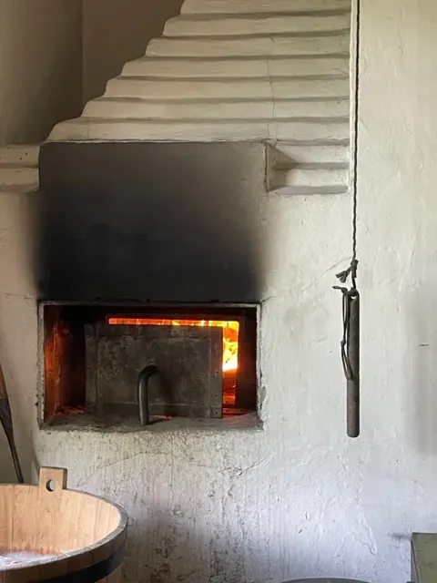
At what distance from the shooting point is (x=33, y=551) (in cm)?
199

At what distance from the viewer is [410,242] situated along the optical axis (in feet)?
7.04

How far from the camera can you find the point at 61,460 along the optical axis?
2.30 metres

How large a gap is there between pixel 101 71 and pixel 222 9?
88 centimetres

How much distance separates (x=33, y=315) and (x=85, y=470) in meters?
0.47

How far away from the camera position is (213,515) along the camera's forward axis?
7.39ft

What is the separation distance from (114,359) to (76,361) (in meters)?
0.23

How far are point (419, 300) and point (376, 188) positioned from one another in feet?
1.05

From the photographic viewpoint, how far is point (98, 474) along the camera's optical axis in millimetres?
2287

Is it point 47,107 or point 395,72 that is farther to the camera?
point 47,107

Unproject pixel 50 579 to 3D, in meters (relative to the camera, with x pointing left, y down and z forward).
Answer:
(0.33, 0.56, 1.56)

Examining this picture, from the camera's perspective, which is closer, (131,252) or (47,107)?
(131,252)

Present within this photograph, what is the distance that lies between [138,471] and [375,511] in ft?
2.19

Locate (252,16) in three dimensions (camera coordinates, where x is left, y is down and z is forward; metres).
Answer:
(-0.10, -0.79, 2.31)

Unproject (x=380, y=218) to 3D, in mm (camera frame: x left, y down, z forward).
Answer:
(-434, -197, 2152)

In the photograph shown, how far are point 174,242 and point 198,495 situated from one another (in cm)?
71

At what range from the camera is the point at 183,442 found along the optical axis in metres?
2.26

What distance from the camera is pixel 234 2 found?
232cm

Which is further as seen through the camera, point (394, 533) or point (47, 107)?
point (47, 107)

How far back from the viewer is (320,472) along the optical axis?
2207 millimetres

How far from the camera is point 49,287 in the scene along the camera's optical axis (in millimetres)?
2309
